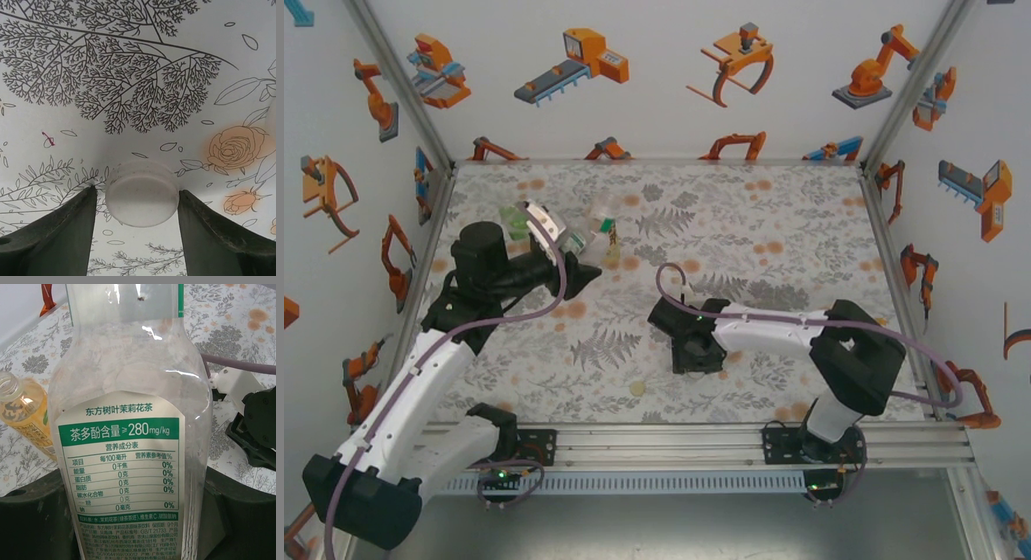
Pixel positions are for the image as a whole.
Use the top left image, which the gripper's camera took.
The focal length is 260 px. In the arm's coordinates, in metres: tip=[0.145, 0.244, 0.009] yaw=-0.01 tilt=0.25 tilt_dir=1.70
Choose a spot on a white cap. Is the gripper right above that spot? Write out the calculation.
White cap: at (141, 193)
Spot straight below the gripper: (136, 193)
Offset right in the picture: about 0.003 m
Offset up in the picture: about 0.010 m
Picture right, in the arm's axes = (cos(yaw), sin(yaw)) = (cos(-0.01), sin(-0.01)) = (1.000, -0.010)
Picture up, in the arm's axes = (-sin(yaw), cos(yaw)) = (0.010, 1.000)
Move = offset right * picture right + offset up * picture up = 0.003 * (1.000, -0.010) + 0.010 * (0.010, 1.000) = (0.003, 0.010) m
New position = tip + move = (0.145, 0.244) + (0.003, 0.010) = (0.148, 0.254) m
Distance to move = sqrt(0.003^2 + 0.010^2) = 0.010 m
Lined up (within 0.02 m)? 0.010 < 0.02, so yes
